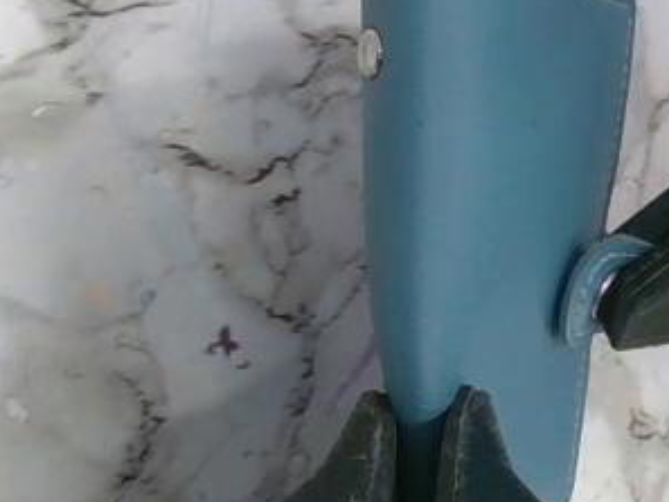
Query: Which of these is closer to the viewer: point (566, 3) or point (311, 383)?
Result: point (566, 3)
Query: Is point (645, 228) nearer the camera than point (467, 437), or is it the reverse?
Result: point (467, 437)
Query: What's the camera's distance to point (68, 28)? Report lengths in cm. Round it. Digits only.
Result: 17
Query: How far into the scene is point (14, 21), counting from the camera? Report lengths in cm. Round it. Digits only.
Result: 16
Query: What's the spatial distance between point (68, 28) and point (235, 482)? Report lengths in cm. Round it. Digits only.
Result: 8
Query: Tell me the distance from the viewpoint to point (235, 482). Report lengths in cm. Round it. Digits only.
Result: 18
Query: Tell me how far it is between point (14, 21) and point (566, 3). Report lengths in cm. Round it. Digits only.
Result: 9
